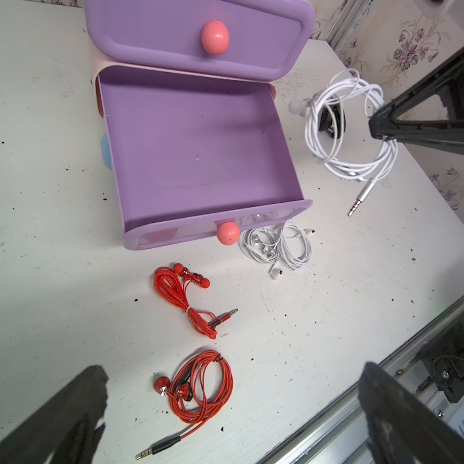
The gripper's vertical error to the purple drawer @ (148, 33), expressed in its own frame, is 12.6 cm up.
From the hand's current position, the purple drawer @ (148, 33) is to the left.
